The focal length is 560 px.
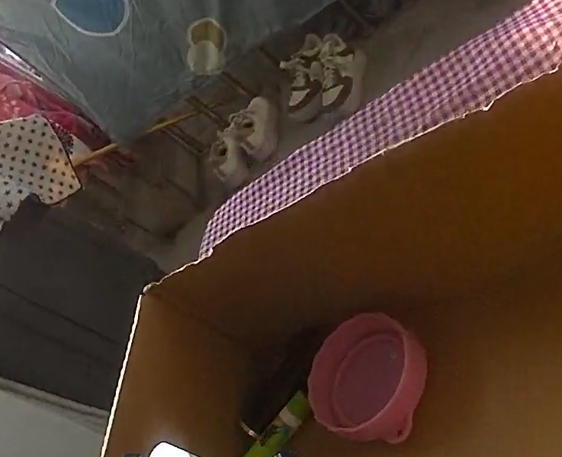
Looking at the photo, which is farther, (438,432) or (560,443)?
(438,432)

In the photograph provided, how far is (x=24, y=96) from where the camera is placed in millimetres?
1675

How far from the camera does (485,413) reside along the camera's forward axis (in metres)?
0.255

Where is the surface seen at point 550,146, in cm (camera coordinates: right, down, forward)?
(10.8, -3.7, 21.1)

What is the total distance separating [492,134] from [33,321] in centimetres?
110.5

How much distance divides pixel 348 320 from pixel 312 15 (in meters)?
1.278

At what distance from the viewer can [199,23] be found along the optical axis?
4.859ft

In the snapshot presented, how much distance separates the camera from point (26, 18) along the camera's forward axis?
145.6 cm

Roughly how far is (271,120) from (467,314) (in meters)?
1.342

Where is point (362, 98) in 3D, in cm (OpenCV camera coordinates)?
(20.3, -32.1, 137.3)

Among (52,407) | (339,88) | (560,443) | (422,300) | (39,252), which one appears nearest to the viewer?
(560,443)

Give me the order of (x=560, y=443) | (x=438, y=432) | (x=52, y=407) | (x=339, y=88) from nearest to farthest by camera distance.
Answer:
(x=560, y=443) < (x=438, y=432) < (x=52, y=407) < (x=339, y=88)

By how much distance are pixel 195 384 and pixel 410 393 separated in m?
0.137

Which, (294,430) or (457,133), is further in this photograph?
(294,430)

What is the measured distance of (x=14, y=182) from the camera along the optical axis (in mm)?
1140

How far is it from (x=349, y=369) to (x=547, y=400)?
4.71 inches

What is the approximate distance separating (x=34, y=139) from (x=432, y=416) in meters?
1.234

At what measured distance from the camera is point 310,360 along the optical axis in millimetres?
338

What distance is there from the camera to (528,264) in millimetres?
270

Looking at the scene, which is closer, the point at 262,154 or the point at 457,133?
the point at 457,133

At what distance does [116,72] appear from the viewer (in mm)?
1597

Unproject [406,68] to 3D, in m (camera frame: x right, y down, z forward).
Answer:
(0.303, -0.390, 1.317)

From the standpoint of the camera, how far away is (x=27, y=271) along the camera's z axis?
114.4 cm
